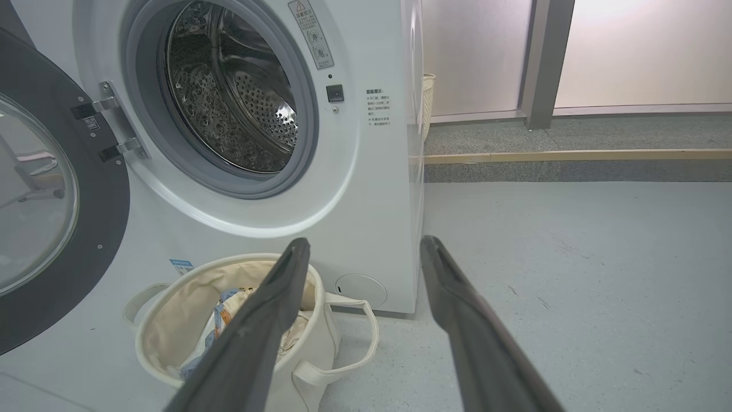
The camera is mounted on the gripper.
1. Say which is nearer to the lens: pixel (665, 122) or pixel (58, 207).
pixel (58, 207)
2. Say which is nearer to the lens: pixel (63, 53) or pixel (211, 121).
pixel (63, 53)
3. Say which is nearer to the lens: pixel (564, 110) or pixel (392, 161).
pixel (392, 161)
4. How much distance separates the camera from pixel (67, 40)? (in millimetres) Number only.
409
